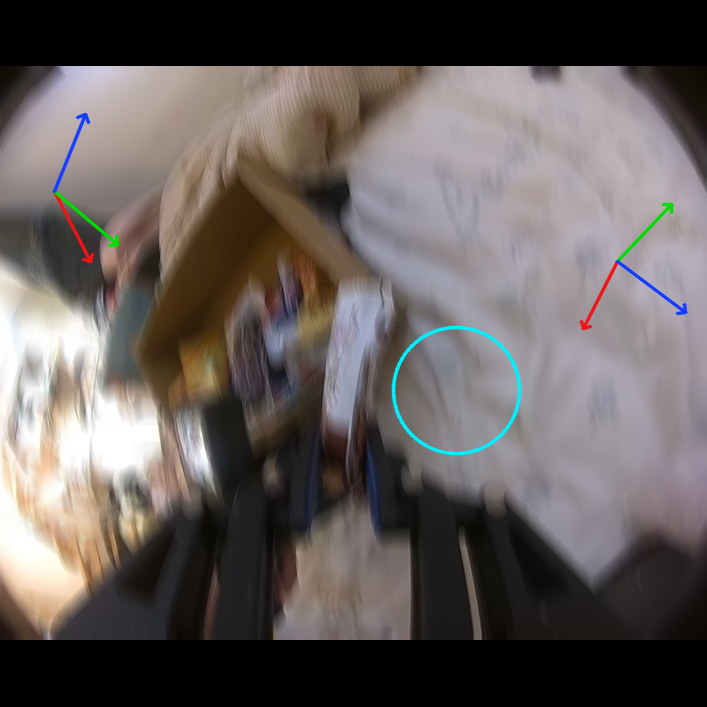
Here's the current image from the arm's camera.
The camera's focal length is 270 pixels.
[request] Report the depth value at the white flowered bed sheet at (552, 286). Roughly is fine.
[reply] The distance between the camera and the white flowered bed sheet at (552, 286) comes out to 0.14 metres.
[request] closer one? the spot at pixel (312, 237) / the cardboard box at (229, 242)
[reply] Between the spot at pixel (312, 237) and the cardboard box at (229, 242), the one that comes first in depth is the spot at pixel (312, 237).
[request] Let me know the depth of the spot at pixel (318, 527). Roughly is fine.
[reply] The camera sees the spot at pixel (318, 527) at a depth of 0.25 metres.
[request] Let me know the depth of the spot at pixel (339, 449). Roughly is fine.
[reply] The spot at pixel (339, 449) appears at a camera distance of 0.11 metres.
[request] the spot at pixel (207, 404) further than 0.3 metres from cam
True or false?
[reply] false
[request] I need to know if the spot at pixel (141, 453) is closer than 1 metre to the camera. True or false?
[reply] false
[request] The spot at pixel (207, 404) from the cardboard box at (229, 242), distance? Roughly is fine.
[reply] The straight-line distance between the spot at pixel (207, 404) and the cardboard box at (229, 242) is 0.20 metres.
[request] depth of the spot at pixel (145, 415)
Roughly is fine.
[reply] The picture puts the spot at pixel (145, 415) at a depth of 2.34 metres.
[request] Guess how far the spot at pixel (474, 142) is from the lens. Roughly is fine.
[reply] In this image, the depth of the spot at pixel (474, 142) is roughly 0.18 metres.
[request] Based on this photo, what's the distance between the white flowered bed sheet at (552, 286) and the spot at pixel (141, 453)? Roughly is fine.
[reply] distance from the white flowered bed sheet at (552, 286) to the spot at pixel (141, 453) is roughly 2.99 metres
